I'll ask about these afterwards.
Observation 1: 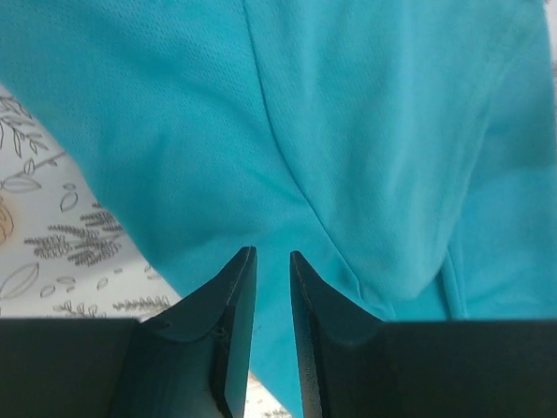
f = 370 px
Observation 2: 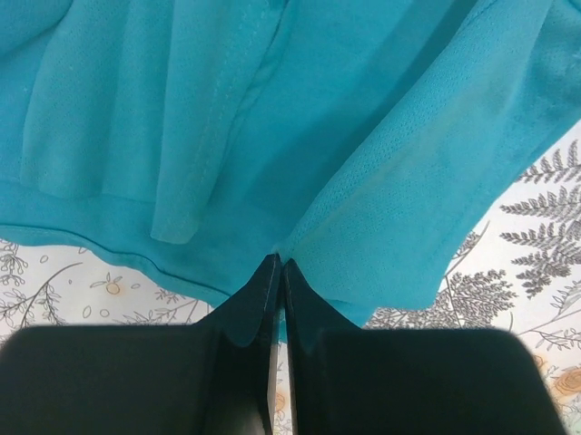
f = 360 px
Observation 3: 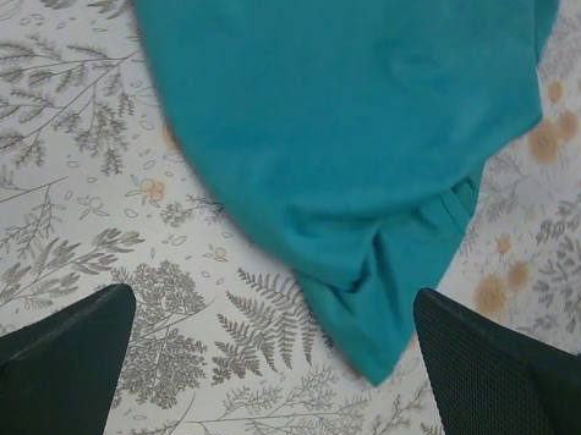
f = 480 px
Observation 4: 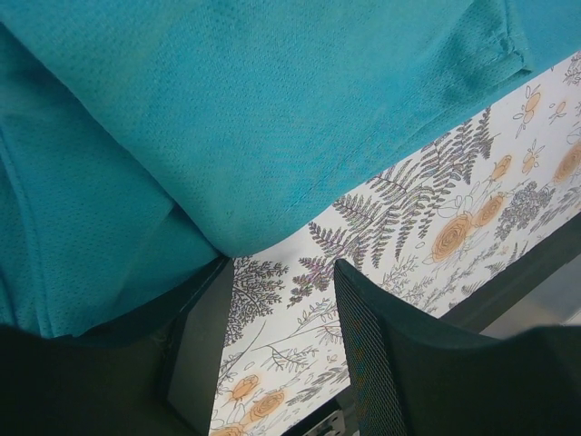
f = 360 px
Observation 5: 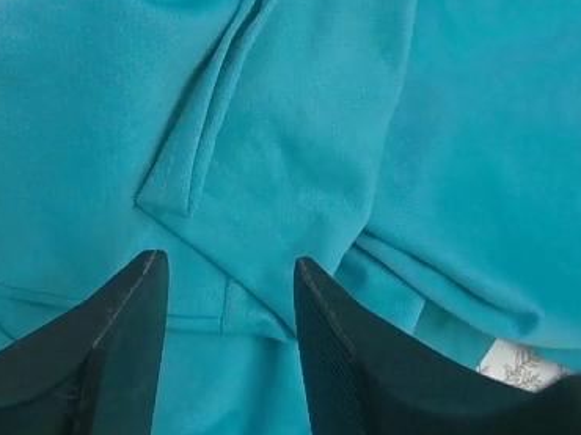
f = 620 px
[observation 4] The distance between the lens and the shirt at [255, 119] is 4.1 inches.
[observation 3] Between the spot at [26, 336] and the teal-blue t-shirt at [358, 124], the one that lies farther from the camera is the teal-blue t-shirt at [358, 124].
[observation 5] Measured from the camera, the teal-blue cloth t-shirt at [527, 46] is 10.5 inches away.
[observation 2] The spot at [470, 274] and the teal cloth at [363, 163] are 4.6 inches apart.
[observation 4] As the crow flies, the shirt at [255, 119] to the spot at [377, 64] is 2.0 inches.
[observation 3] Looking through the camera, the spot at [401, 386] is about 16.7 inches away.
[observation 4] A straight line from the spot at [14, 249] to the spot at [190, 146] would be 2.0 inches long.
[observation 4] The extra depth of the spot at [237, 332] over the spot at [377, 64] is 2.3 inches.
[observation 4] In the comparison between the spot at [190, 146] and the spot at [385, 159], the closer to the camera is the spot at [190, 146].
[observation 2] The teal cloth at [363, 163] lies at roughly 5.5 inches from the camera.
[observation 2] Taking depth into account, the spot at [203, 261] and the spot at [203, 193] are 2.0 inches apart.
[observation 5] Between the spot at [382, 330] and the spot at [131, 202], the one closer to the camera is the spot at [382, 330].
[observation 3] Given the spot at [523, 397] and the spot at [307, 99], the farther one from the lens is the spot at [307, 99].
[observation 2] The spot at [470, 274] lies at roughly 8.1 inches from the camera.
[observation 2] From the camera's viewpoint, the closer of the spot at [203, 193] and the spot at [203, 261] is the spot at [203, 193].
